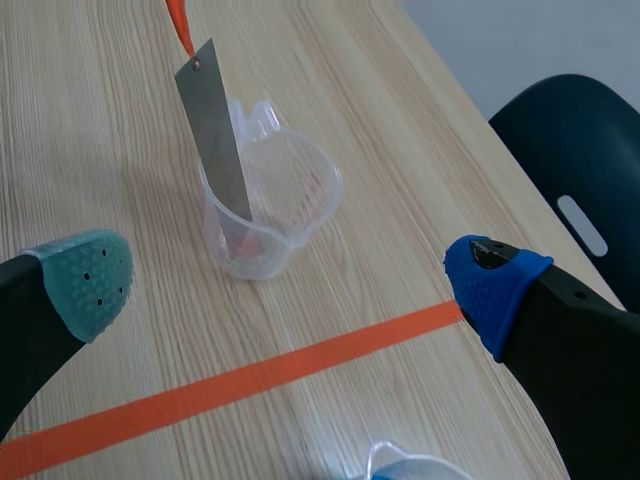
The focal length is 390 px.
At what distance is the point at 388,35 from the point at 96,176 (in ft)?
1.527

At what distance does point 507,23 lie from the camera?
92.1 centimetres

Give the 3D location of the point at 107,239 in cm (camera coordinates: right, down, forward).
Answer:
(-5.5, 0.0, 9.7)

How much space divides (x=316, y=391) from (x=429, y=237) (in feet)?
0.638

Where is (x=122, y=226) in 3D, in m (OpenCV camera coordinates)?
(-0.153, -0.009, 0.291)

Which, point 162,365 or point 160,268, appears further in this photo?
point 160,268

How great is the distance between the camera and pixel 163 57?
15.66 inches

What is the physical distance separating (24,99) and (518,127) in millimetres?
649

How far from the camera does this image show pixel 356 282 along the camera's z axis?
33.6cm

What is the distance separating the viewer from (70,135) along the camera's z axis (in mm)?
316

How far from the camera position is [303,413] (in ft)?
0.874

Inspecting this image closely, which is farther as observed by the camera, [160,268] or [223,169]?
[160,268]

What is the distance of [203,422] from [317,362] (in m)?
0.087

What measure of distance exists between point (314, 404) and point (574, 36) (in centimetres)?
98.4

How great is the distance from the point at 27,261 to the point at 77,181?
259mm

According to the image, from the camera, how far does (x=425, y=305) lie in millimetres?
348

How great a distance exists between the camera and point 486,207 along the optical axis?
0.449m

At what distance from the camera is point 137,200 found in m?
0.306

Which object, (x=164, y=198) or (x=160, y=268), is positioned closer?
(x=160, y=268)

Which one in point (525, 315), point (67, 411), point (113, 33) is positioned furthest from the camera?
point (113, 33)

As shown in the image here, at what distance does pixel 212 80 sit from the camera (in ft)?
0.734

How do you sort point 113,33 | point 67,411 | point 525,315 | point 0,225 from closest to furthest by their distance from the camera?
1. point 525,315
2. point 67,411
3. point 0,225
4. point 113,33

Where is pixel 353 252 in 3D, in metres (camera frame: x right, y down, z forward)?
(0.024, 0.013, 0.351)
